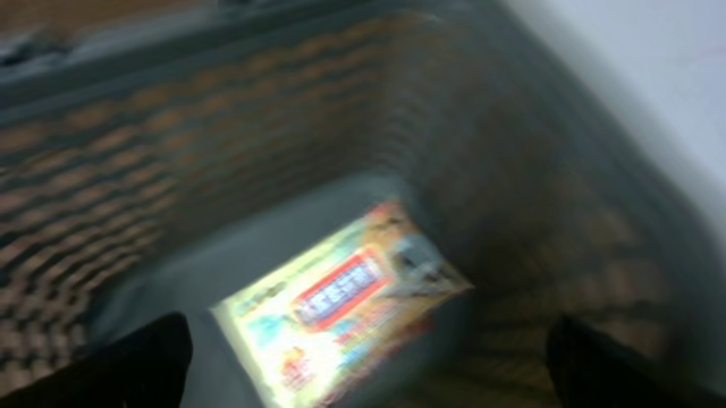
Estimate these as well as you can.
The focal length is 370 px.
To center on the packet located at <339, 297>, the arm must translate left.
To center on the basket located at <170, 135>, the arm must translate left.
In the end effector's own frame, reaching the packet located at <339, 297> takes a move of 2.5 cm left, 16.6 cm down and 21.1 cm forward.
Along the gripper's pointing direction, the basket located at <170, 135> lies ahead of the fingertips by 16.5 cm.
